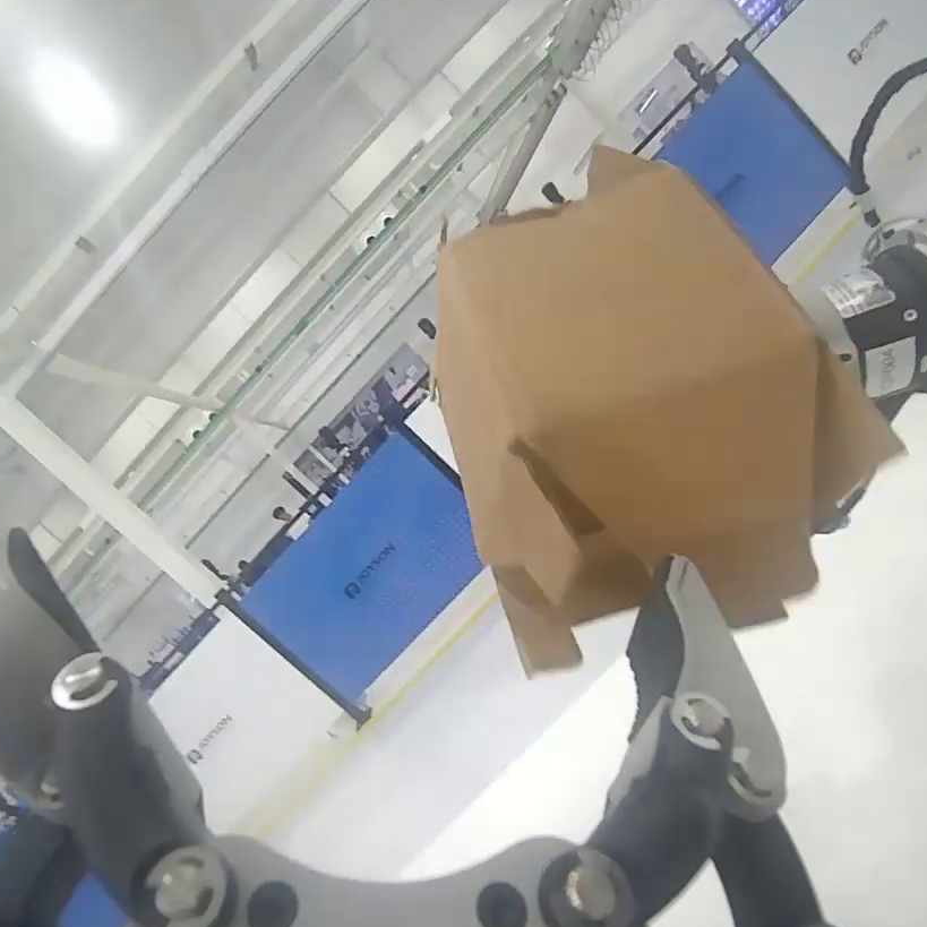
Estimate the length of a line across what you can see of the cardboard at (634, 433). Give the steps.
Physical size ≈ 14.6 cm
Edges: (499, 221), (756, 623)
Size in the image = √((756 - 499)² + (623 - 221)²) = 477 px
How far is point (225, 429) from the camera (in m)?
5.562
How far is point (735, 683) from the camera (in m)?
0.092
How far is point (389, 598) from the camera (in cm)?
338.7
